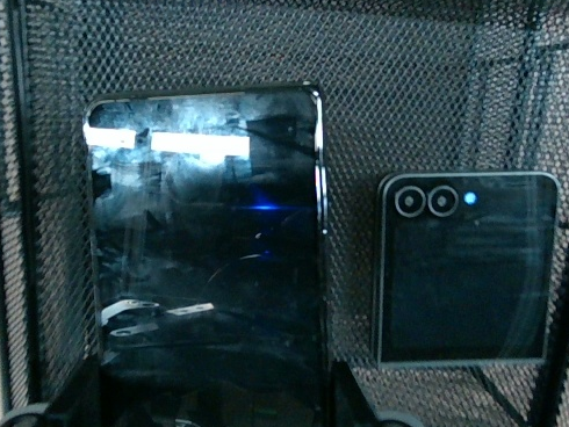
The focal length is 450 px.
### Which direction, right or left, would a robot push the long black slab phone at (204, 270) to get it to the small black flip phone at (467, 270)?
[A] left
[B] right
B

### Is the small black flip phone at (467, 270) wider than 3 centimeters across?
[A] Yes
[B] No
A

